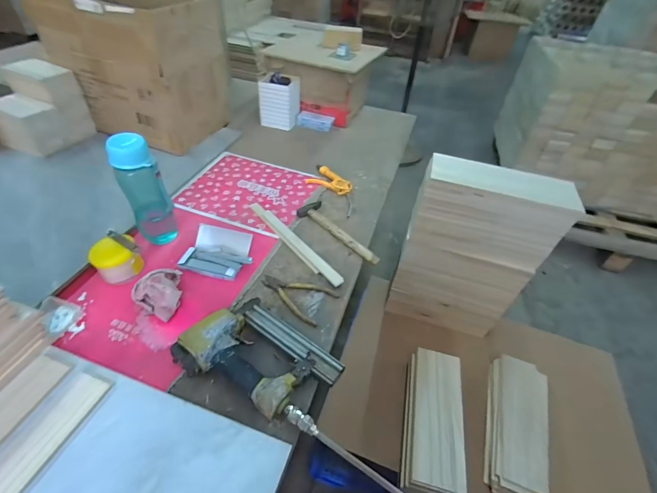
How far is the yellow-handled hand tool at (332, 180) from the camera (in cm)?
94.4
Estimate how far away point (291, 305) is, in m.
0.64
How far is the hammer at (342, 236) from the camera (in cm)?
77.9
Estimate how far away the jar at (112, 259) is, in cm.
65.6
